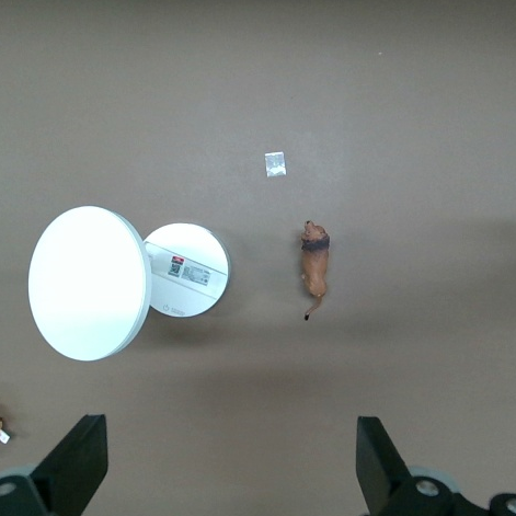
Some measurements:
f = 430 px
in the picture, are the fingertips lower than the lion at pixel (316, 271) Yep.
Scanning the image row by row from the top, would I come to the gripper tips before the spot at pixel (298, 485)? Yep.
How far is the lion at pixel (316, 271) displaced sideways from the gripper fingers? Right: 7.6 centimeters.
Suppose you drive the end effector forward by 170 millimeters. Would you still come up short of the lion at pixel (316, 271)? Yep.
